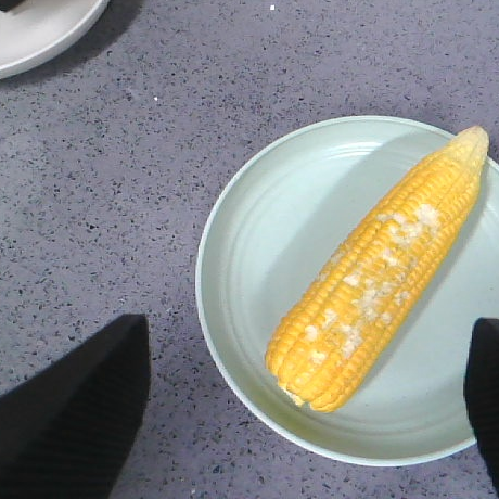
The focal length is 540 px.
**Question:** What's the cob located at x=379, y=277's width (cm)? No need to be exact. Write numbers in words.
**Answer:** Four centimetres

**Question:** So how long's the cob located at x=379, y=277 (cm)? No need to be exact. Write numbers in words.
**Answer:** Eighteen centimetres

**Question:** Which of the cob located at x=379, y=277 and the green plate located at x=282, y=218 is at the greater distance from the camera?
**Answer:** The green plate

